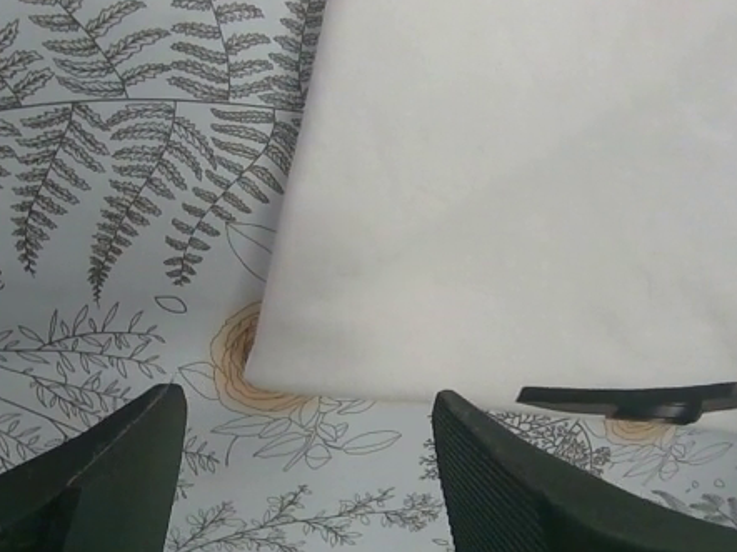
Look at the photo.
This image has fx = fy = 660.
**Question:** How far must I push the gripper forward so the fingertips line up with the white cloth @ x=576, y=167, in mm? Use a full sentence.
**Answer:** Counting only the direction the gripper points, the white cloth @ x=576, y=167 is ahead of the jaw tips by 69 millimeters.

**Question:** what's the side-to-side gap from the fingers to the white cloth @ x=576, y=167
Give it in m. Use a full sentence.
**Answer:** The left-right offset of the white cloth @ x=576, y=167 with respect to the end effector is 0.076 meters right.

